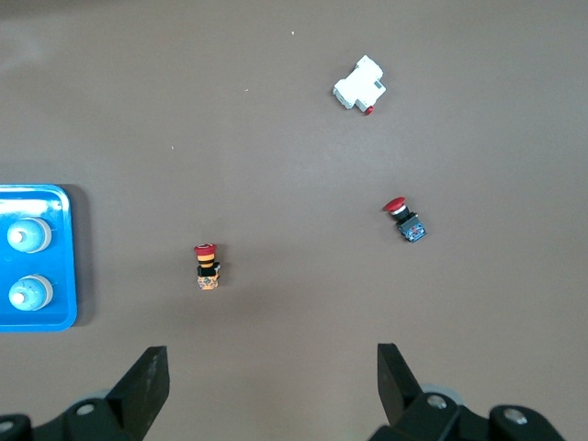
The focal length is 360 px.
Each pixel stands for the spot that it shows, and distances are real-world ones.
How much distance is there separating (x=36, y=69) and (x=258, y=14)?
1.335ft

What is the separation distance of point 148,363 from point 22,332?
0.726 m

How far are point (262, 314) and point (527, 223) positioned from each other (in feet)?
1.693

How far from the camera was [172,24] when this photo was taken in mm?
619

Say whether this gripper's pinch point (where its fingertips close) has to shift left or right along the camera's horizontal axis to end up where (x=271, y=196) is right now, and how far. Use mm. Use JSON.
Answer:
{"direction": "left", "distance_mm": 33}

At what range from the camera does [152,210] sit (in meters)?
0.647

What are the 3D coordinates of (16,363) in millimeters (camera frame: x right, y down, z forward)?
(-534, 270, 673)

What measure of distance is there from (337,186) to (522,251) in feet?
1.186

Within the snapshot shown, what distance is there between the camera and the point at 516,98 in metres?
0.626

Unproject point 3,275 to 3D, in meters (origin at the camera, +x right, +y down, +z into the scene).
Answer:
(-0.545, 0.099, 0.656)

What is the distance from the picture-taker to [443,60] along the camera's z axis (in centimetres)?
62.2

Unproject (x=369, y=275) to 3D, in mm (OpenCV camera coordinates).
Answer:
(136, 98, 655)

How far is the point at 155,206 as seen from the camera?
0.646 m

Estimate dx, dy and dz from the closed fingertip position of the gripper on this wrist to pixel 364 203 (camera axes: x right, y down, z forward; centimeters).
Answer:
(13.4, -9.3, 48.0)

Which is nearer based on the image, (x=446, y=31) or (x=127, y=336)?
(x=446, y=31)

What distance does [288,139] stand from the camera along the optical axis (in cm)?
63.5

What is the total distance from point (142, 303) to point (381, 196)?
0.484 metres

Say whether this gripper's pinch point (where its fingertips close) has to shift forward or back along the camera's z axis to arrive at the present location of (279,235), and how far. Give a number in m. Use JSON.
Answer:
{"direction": "forward", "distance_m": 0.485}

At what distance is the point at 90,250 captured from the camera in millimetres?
654

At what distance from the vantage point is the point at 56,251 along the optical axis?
0.652 meters

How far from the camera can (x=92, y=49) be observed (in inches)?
24.52

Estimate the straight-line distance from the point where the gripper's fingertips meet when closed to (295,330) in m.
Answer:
0.520

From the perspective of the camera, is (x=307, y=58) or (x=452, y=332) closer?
(x=307, y=58)

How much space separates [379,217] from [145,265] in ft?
1.441
